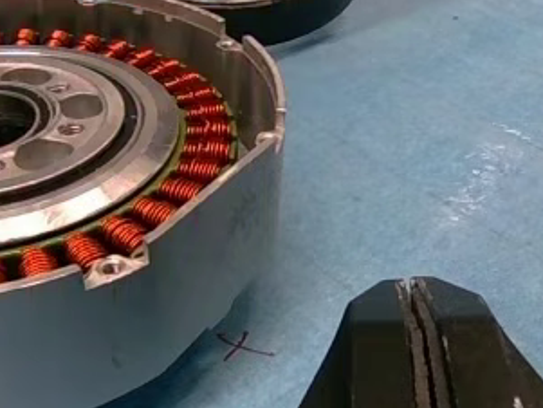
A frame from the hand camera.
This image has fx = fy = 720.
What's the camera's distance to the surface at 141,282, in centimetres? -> 9.2 centimetres
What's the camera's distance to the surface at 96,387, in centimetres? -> 9.5 centimetres
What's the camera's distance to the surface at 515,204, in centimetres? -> 16.3 centimetres
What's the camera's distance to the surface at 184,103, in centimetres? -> 13.4 centimetres
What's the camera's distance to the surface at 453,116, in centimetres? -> 19.5 centimetres
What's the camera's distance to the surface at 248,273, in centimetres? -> 11.6 centimetres
